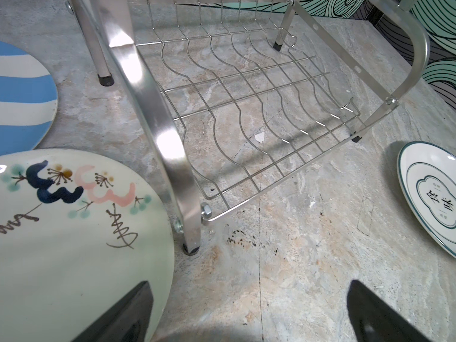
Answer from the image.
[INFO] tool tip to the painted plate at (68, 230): 7 in.
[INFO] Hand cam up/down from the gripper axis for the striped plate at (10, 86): Up.
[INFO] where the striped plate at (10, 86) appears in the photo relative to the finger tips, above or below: Above.
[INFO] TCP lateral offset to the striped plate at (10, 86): Left 10 in.
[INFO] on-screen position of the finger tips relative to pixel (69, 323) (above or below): Above.
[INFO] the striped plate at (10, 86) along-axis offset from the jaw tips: 7 in.
